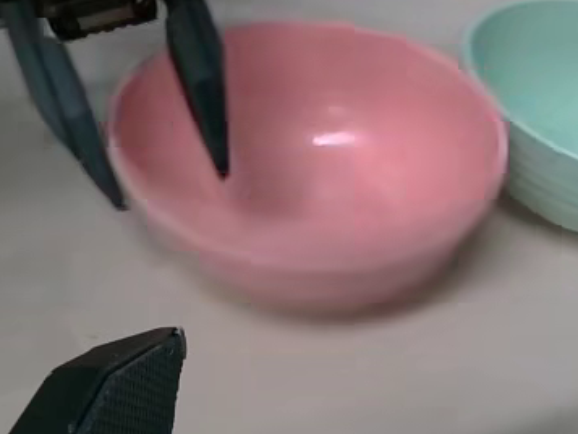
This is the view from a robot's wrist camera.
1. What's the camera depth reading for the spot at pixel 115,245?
About 241 mm from the camera.
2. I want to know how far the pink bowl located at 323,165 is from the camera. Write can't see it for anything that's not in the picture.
That's 273 mm.
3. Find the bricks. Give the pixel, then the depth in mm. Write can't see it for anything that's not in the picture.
can't see it
